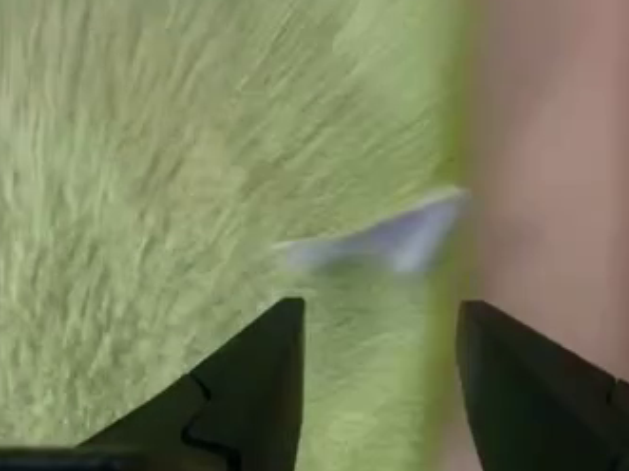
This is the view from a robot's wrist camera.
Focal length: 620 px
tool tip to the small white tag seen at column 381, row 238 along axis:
2.1 cm.
